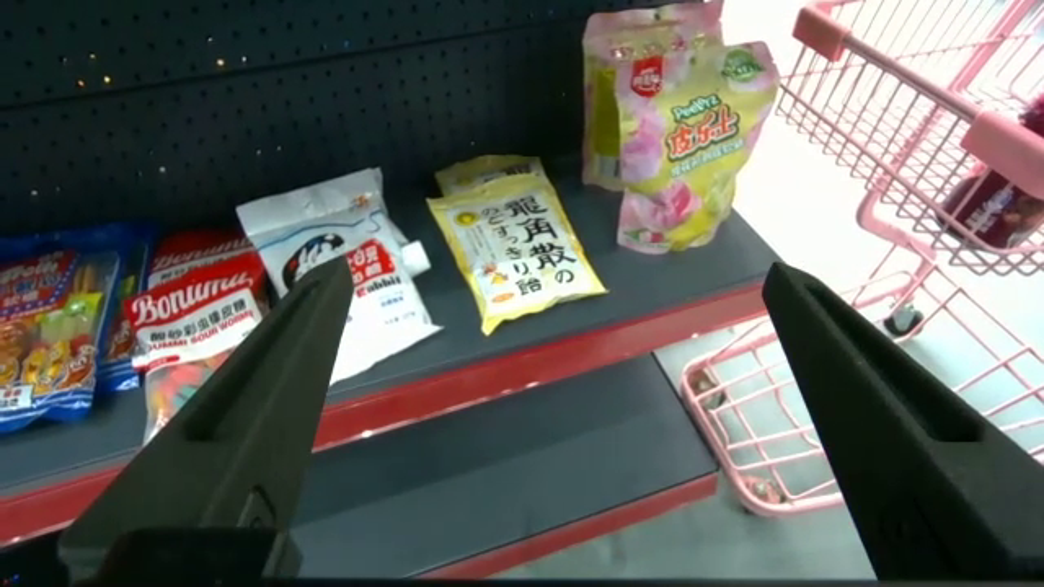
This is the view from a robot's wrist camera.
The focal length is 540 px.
### the snack bags how wide
a) 12.7 cm
b) 19.3 cm
c) 29.6 cm
a

### Estimate depth: the snack bags.
a) 56.1 cm
b) 92.6 cm
a

